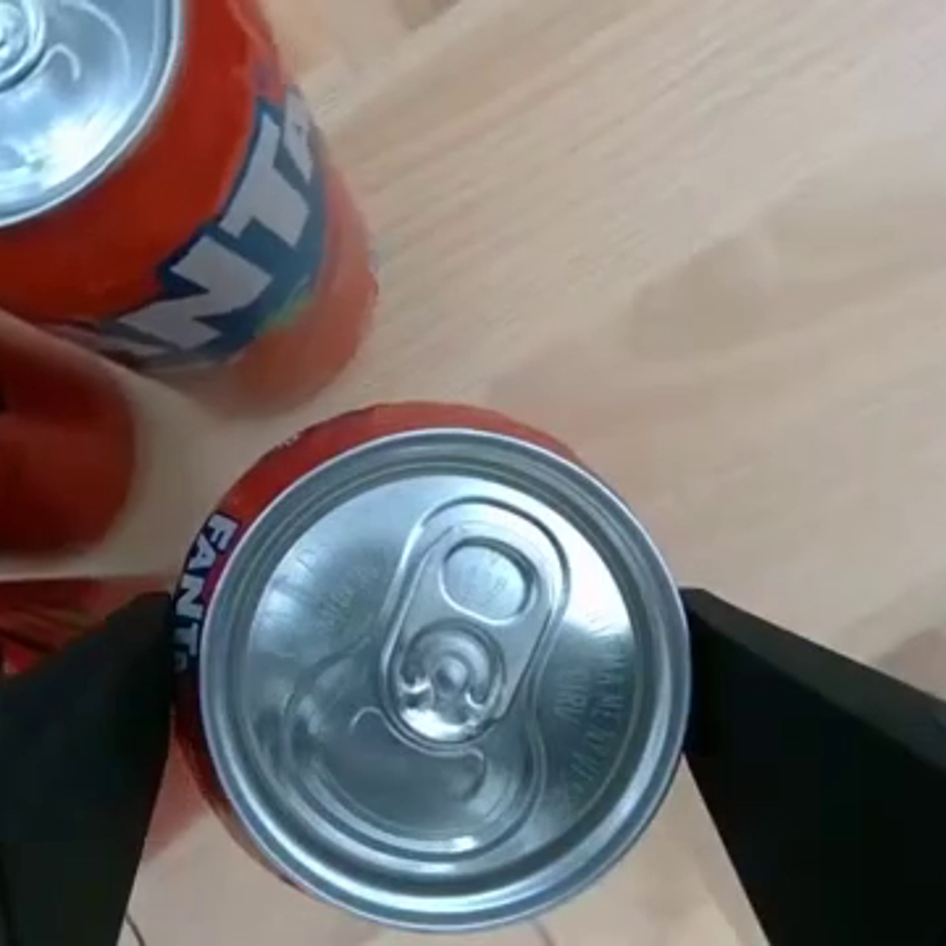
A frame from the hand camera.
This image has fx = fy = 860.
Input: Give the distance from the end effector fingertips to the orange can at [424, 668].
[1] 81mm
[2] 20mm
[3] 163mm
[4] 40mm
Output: [2] 20mm
